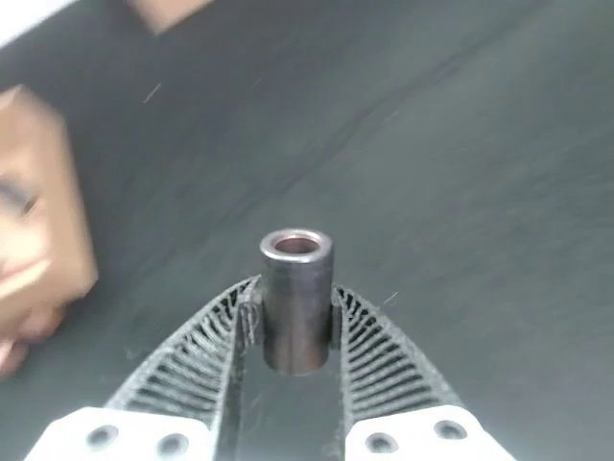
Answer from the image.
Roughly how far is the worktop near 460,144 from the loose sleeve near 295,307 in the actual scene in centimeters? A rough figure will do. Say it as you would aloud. twenty-one centimetres
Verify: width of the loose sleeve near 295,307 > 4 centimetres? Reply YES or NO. NO
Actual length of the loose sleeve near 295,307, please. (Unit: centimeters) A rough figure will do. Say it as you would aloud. four centimetres
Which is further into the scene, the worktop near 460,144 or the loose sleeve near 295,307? the worktop
